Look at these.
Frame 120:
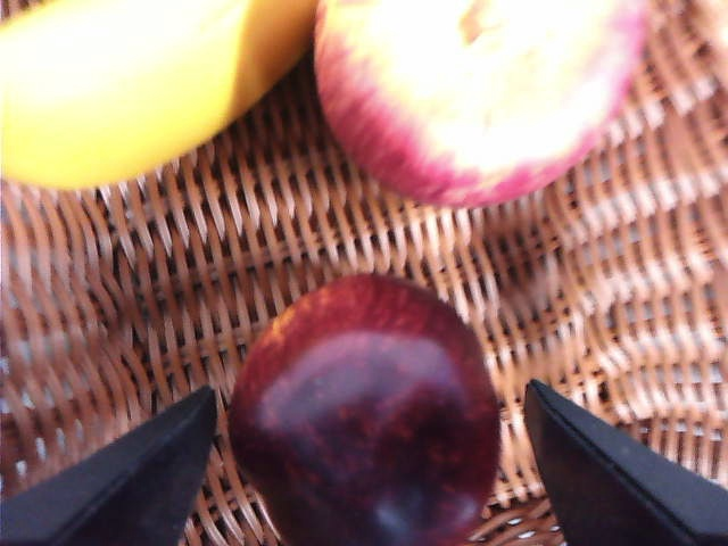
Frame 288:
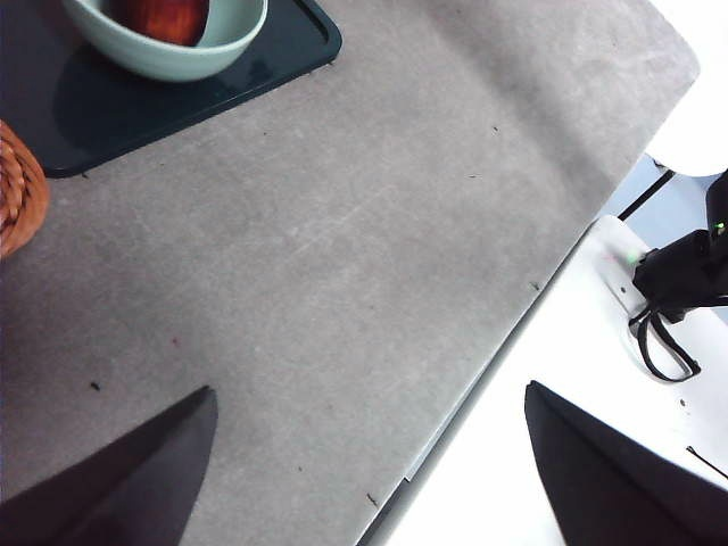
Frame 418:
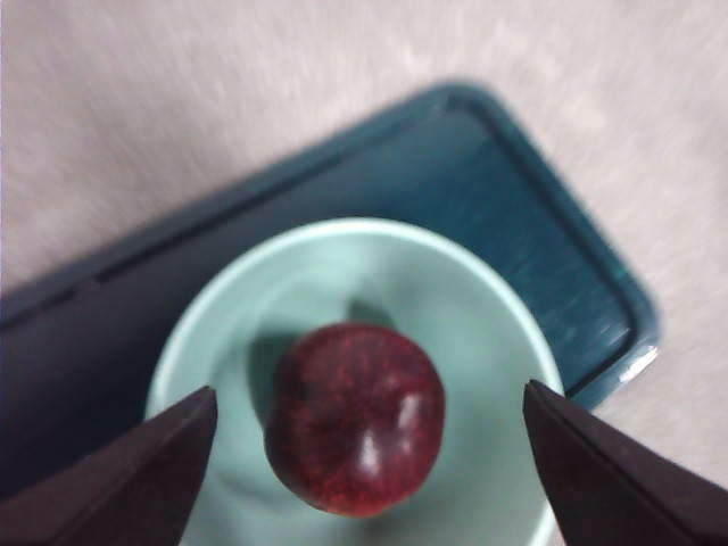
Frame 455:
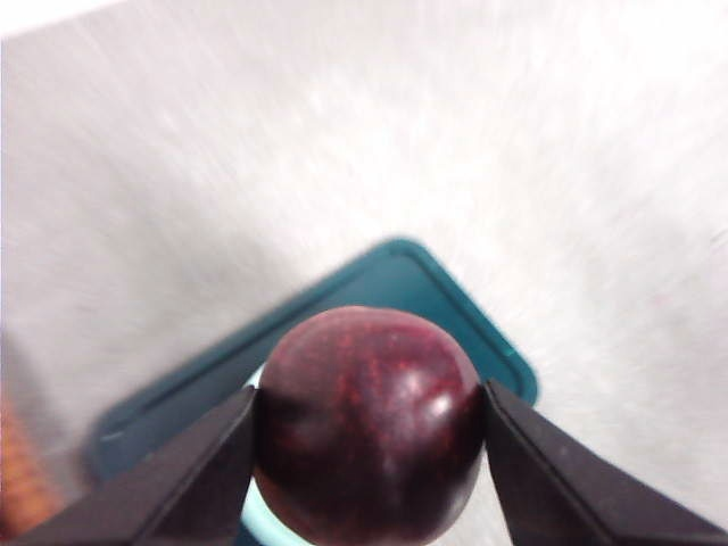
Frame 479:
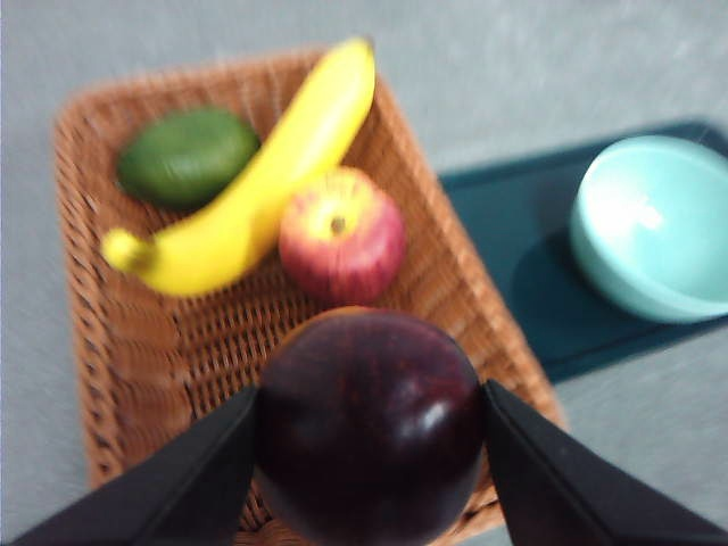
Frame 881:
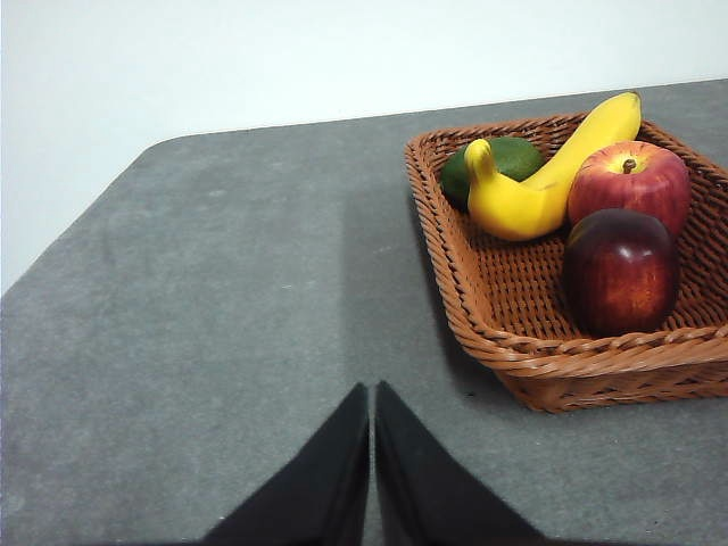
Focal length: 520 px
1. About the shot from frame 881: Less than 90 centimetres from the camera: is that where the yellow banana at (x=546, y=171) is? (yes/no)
yes
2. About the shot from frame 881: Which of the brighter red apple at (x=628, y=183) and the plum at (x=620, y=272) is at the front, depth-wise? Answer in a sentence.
Of the plum at (x=620, y=272) and the brighter red apple at (x=628, y=183), the one nearer the lens is the plum.
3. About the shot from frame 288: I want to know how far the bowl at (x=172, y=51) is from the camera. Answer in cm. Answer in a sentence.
The range from the camera to the bowl at (x=172, y=51) is 29.1 centimetres.
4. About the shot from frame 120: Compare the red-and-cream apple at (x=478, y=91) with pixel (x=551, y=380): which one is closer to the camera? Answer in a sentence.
Depth-wise, of the red-and-cream apple at (x=478, y=91) and pixel (x=551, y=380), the nearer is the red-and-cream apple at (x=478, y=91).
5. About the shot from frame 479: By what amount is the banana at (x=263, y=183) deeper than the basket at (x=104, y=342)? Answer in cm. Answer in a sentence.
Measured from the camera, the banana at (x=263, y=183) sits behind the basket at (x=104, y=342) by 5.9 centimetres.
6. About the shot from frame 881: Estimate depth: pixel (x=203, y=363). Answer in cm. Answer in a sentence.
Pixel (x=203, y=363) is at a depth of 31.3 centimetres.
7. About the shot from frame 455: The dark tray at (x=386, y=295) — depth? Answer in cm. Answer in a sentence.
The range from the camera to the dark tray at (x=386, y=295) is 38.6 centimetres.
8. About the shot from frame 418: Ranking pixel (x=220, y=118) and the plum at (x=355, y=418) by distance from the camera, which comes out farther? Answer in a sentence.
From the camera's viewpoint, the farther of pixel (x=220, y=118) and the plum at (x=355, y=418) is pixel (x=220, y=118).
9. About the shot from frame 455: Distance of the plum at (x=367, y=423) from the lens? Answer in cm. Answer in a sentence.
The plum at (x=367, y=423) lies at roughly 10.3 centimetres from the camera.
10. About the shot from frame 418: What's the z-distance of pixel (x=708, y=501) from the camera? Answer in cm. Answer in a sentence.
Pixel (x=708, y=501) appears at a camera distance of 7.3 centimetres.
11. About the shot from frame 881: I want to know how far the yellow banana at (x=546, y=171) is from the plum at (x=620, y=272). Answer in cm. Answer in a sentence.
Measured in 3D, the distance from the yellow banana at (x=546, y=171) to the plum at (x=620, y=272) is 14.0 centimetres.
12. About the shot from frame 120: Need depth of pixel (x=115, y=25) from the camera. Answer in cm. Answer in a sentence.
Pixel (x=115, y=25) has a depth from the camera of 10.0 centimetres.
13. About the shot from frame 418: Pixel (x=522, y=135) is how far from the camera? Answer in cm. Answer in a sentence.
The camera sees pixel (x=522, y=135) at a depth of 25.5 centimetres.
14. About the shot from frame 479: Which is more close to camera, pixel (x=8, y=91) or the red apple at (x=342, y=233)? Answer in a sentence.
Between pixel (x=8, y=91) and the red apple at (x=342, y=233), the one more in the foreground is the red apple at (x=342, y=233).
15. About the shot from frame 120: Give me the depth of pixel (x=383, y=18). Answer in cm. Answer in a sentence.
Measured from the camera, pixel (x=383, y=18) is 9.9 centimetres away.
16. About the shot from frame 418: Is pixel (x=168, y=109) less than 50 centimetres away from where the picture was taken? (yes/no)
yes
